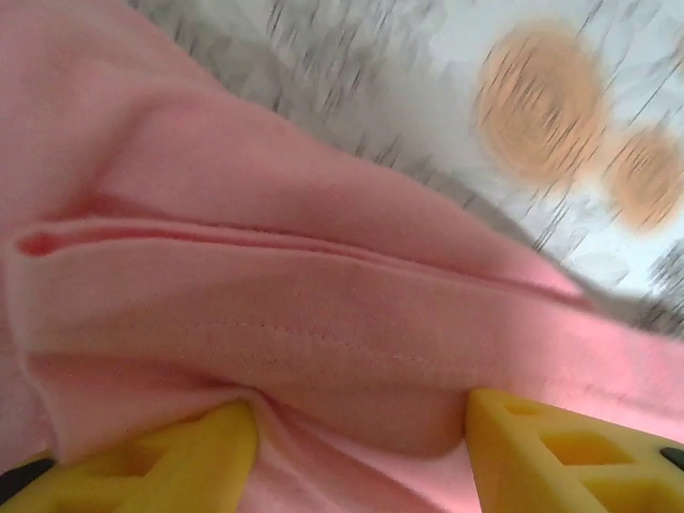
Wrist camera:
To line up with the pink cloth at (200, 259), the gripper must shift left.
